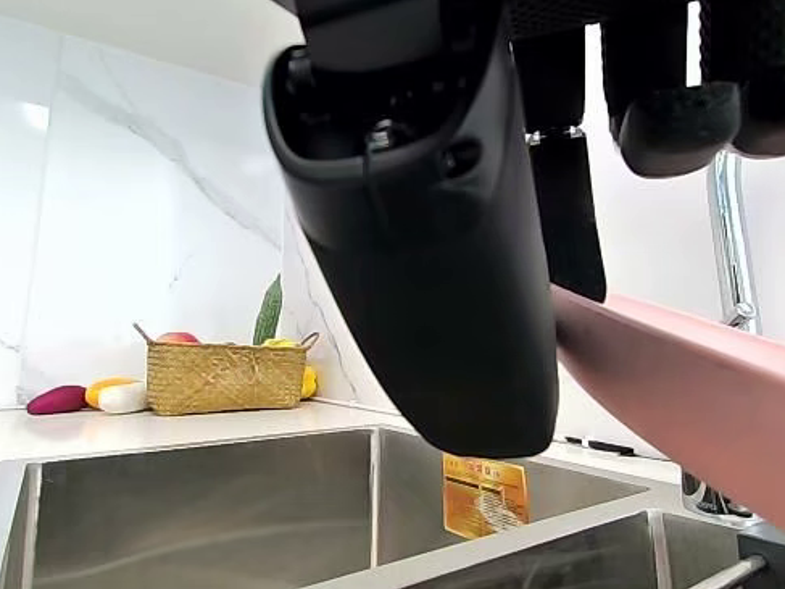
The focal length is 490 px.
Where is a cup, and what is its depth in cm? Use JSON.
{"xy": [743, 404], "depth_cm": 7.4}
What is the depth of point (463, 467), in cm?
51.5
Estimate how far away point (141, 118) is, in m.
1.045
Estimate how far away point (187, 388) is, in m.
0.748
